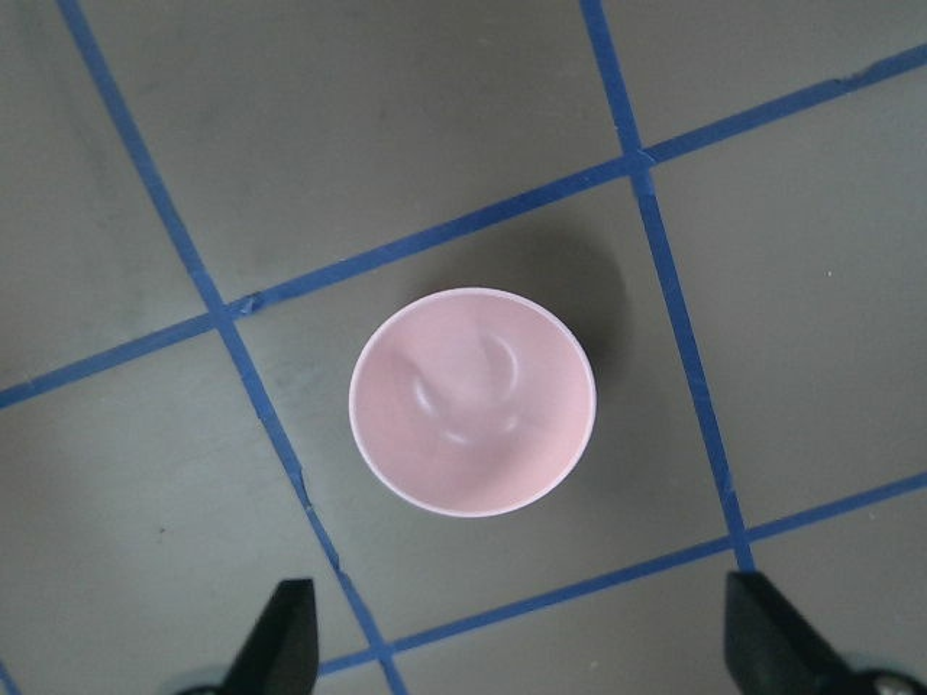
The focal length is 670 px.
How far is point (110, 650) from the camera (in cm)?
43.4
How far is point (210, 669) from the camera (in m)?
0.44
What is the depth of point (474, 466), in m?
0.37
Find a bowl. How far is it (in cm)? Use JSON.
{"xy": [471, 401], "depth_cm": 38.0}
